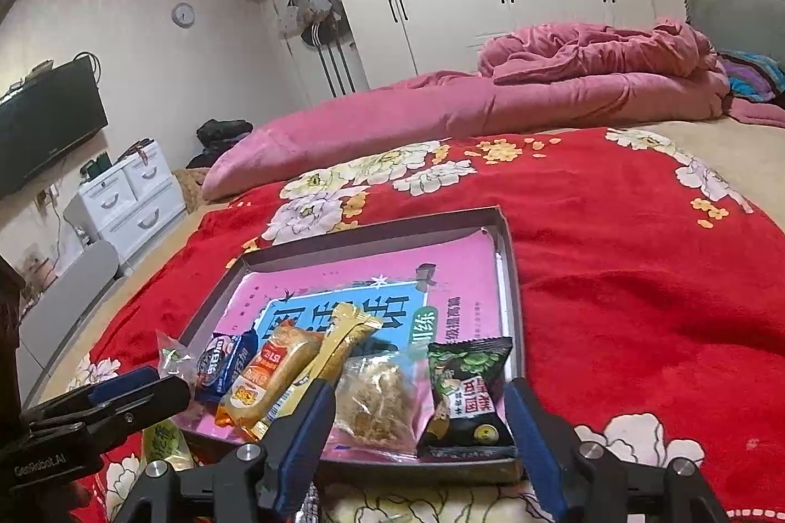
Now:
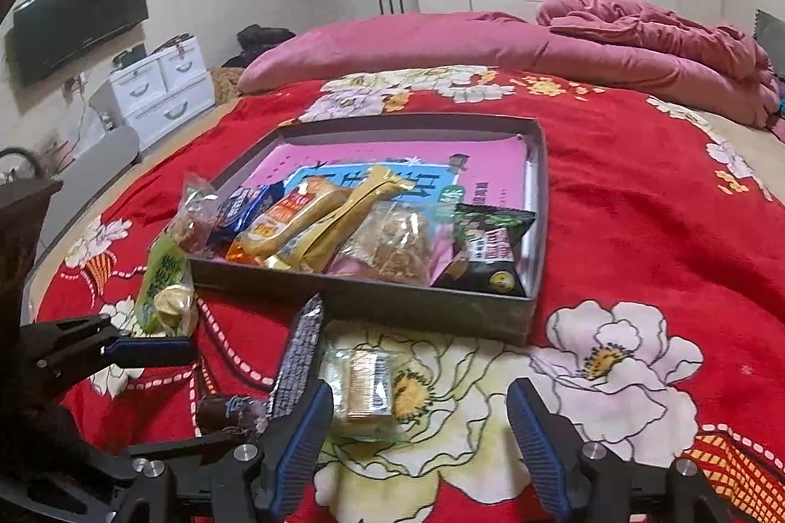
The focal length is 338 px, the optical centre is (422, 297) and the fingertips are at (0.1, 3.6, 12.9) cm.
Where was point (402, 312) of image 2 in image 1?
[394, 475]
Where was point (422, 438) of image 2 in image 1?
out of view
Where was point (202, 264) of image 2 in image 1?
[193, 436]
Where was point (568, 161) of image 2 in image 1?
[539, 247]
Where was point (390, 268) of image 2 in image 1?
[373, 436]
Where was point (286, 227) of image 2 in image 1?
[264, 392]
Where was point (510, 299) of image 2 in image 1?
[496, 461]
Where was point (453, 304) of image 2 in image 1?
[441, 472]
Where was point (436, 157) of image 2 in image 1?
[402, 272]
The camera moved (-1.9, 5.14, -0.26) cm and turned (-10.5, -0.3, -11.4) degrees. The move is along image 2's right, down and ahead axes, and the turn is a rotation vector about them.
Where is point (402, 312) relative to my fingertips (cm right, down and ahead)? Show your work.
Match in image 1: (394, 475)
Lens distortion: too large to triangulate
Depth ~ 17.1 cm
Right of the camera = (x - centre x) * depth / focal length = (402 - 422) * 17.1 / 338 = -1.0 cm
Down from the camera = (y - centre y) * depth / focal length = (312 - 297) * 17.1 / 338 = 0.8 cm
Offset = (right, down, depth) - fingertips = (-1.0, 0.8, 17.1) - (0.1, 3.6, 12.9) = (-1.1, -2.8, 4.2) cm
Is that point where the fingertips would close? no
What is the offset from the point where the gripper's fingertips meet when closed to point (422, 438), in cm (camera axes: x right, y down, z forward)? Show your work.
Match in image 1: out of view, so can't triangulate
Depth ~ 13.5 cm
Right of the camera ~ 0.0 cm
Down from the camera ~ 6.0 cm
Offset = (right, down, depth) - fingertips = (0.0, 6.0, 13.5) - (0.1, 3.6, 12.9) = (-0.1, 2.4, 0.6) cm
Is that point where the fingertips would close? no
